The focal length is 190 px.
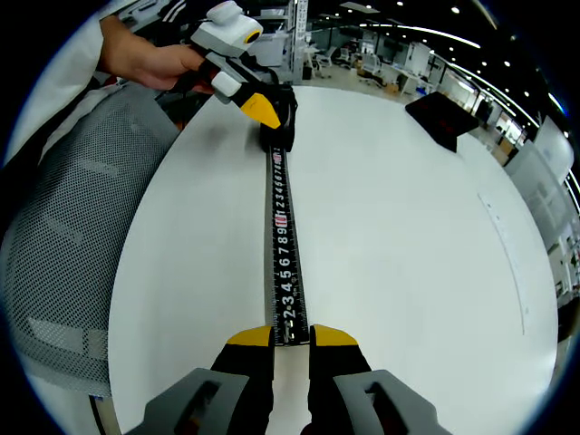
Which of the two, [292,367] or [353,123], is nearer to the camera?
[292,367]

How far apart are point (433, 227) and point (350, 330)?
165mm

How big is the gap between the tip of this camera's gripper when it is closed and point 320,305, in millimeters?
27

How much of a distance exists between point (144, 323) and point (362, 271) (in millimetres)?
207

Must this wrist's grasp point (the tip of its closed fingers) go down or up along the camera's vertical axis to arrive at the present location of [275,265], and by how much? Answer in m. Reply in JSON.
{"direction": "up", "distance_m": 0.034}

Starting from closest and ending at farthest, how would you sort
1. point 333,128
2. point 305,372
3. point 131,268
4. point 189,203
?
point 305,372 → point 131,268 → point 189,203 → point 333,128

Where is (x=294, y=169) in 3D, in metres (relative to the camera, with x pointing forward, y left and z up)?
(0.233, -0.002, 0.076)

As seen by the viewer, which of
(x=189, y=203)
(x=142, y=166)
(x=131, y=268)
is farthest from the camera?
(x=142, y=166)

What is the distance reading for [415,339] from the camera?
5.00 inches

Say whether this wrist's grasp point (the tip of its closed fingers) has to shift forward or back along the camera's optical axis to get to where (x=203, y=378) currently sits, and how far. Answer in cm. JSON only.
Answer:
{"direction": "back", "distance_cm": 7.7}

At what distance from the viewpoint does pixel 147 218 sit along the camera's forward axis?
0.182m

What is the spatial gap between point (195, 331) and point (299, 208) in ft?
0.502

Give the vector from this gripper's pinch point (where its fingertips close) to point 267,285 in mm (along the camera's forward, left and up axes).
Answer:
(27, 25, 16)

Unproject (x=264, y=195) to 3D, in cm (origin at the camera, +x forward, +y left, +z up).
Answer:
(20.7, 3.2, 3.9)

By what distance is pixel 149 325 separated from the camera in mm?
118

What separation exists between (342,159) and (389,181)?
72 mm

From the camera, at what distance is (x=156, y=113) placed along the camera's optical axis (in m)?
0.242

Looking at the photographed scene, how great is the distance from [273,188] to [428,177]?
0.249 meters

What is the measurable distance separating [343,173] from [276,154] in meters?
0.090

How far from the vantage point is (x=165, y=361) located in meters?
0.104

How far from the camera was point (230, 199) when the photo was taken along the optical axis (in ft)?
0.666

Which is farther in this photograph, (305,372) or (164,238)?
(164,238)

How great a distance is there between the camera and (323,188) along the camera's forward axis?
217 millimetres

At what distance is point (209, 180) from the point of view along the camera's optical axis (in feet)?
0.719

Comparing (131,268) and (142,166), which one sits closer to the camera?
(131,268)

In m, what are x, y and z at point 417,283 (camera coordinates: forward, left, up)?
(0.156, -0.123, -0.052)

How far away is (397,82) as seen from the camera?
275.9cm
